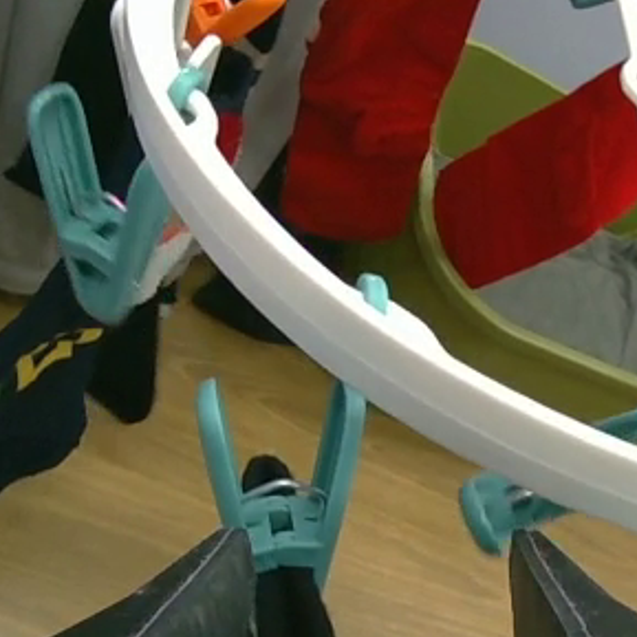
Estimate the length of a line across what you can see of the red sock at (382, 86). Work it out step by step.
Actual size ≈ 6.9 cm
Opposite edges: (307, 62), (437, 104)
Apparent size = √((437 − 307)² + (104 − 62)²) = 137 px
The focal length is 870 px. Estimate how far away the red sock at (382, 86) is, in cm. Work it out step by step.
Depth = focal length × actual size ÷ apparent size = 870 × 6.9 ÷ 137 = 43.8 cm
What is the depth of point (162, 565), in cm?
52.9
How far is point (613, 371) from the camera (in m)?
0.59
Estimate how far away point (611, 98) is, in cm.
41.1
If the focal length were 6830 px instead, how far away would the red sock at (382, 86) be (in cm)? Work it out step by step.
Depth = focal length × actual size ÷ apparent size = 6830 × 6.9 ÷ 137 = 344.0 cm
